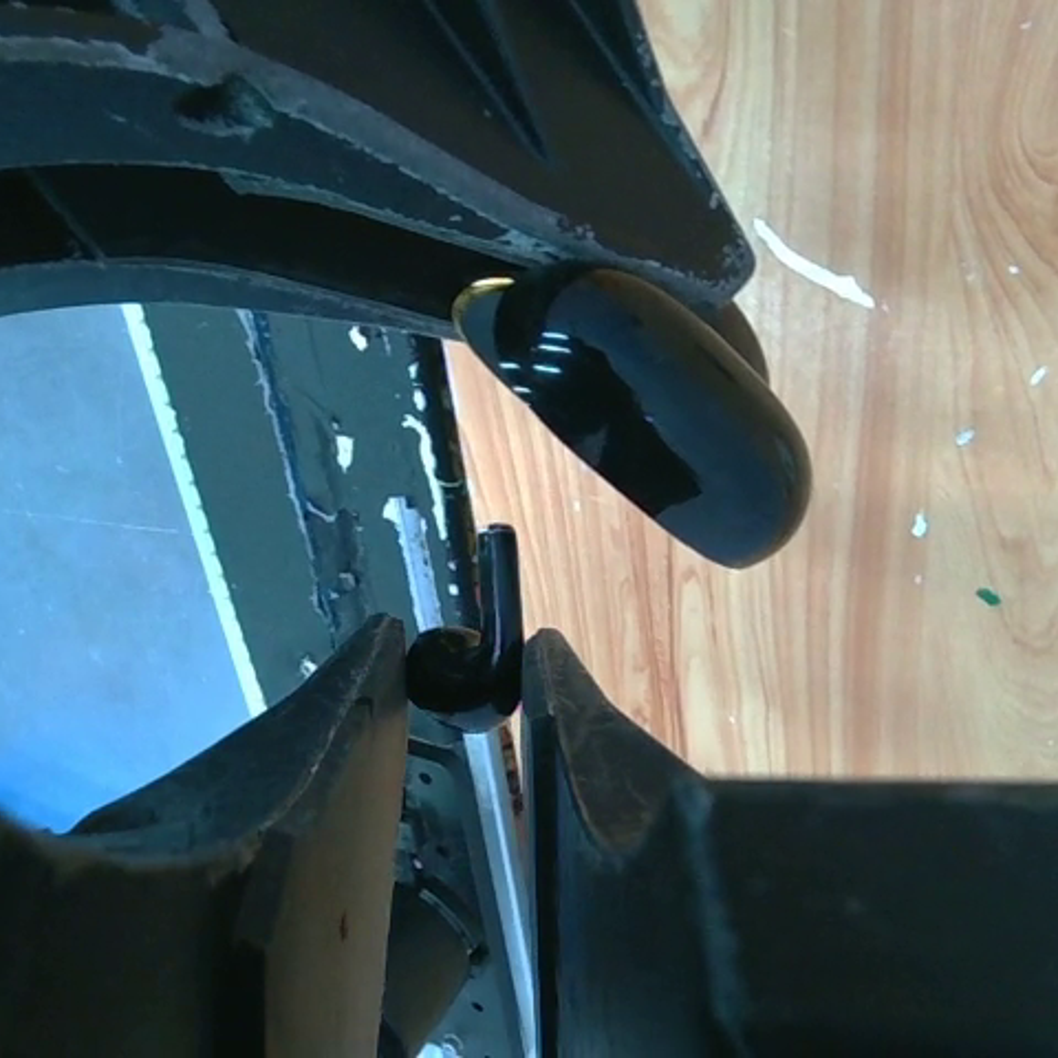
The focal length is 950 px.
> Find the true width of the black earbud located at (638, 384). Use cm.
5 cm
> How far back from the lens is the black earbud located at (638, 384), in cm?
11 cm
